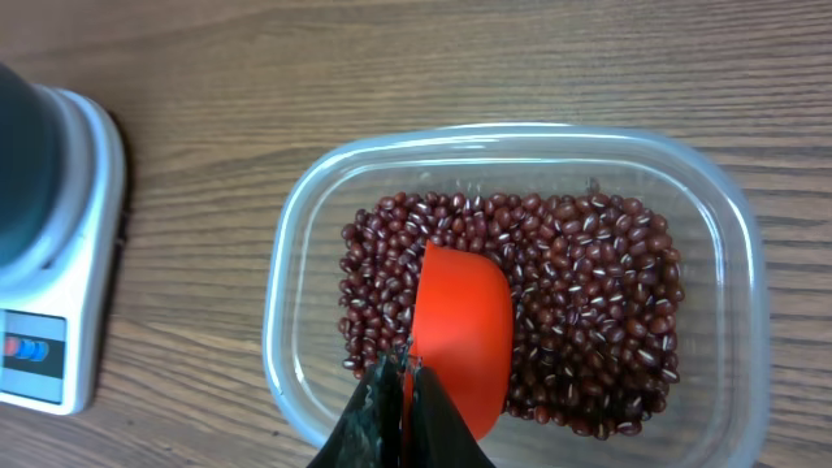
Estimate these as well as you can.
To aim at the bowl seen at column 512, row 157, must I shift up or down in what my camera sees?
up

Across and up/down, how far is the orange scoop seen at column 463, row 323 from where the TCP is pointing in inches? Positive means right and down.
[0.5, -0.1]

how much left or right till im lined up with the bowl seen at column 512, row 157
In inches, please. Use signs: + is right.
1.3

is the gripper right of the scale seen at column 56, row 278
yes

